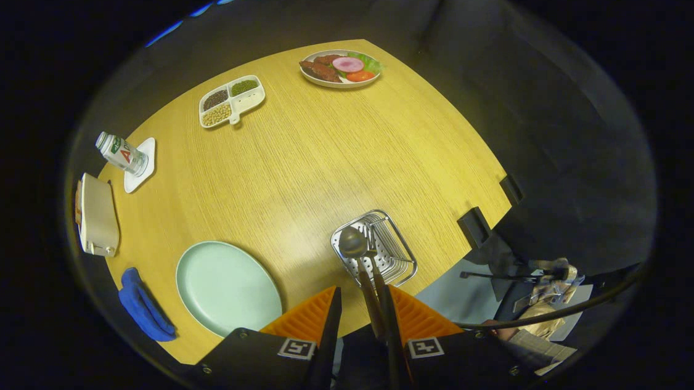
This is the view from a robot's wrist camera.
The spot at pixel (339,201) appears at a camera distance of 30.5 centimetres.
From where the picture was taken, the spot at pixel (489,255) is about 116.5 centimetres away.
The Euclidean distance from the spot at pixel (272,246) to the spot at pixel (489,255) measures 155.9 centimetres.
The picture puts the spot at pixel (272,246) at a depth of 27.0 centimetres.
